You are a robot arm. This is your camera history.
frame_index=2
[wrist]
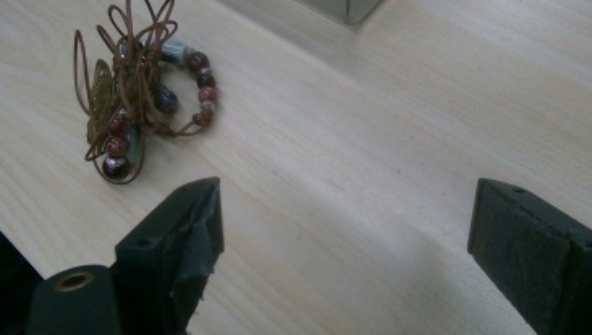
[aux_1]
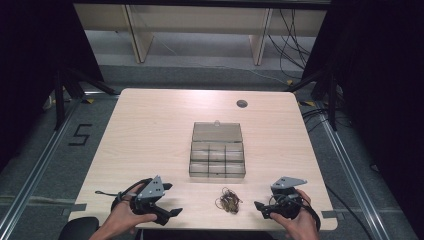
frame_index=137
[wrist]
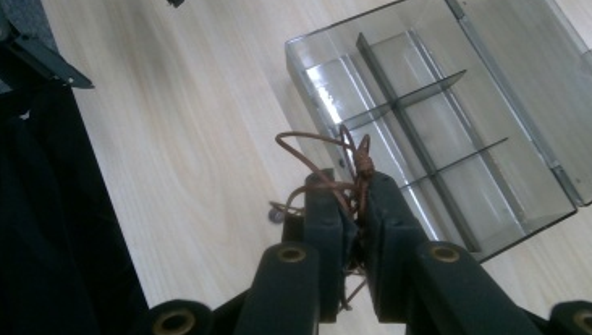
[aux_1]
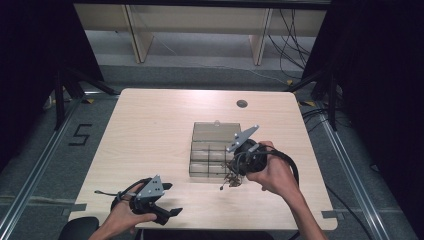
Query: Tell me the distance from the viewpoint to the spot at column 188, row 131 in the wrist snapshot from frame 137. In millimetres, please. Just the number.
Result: 271
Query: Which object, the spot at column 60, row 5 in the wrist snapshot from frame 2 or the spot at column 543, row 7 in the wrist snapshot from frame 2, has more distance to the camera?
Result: spot at column 60, row 5 in the wrist snapshot from frame 2
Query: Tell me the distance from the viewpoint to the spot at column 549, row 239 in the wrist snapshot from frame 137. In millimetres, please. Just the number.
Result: 251
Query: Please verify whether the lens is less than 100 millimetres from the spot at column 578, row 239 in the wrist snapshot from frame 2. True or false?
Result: True
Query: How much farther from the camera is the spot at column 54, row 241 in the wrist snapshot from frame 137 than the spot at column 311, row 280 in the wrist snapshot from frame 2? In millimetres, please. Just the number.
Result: 171
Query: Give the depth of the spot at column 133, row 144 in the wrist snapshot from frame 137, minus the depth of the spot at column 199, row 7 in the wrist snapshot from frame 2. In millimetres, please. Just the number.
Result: 89
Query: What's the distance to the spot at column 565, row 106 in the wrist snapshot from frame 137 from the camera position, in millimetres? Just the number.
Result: 277
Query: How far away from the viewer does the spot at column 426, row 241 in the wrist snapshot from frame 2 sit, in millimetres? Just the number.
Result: 123
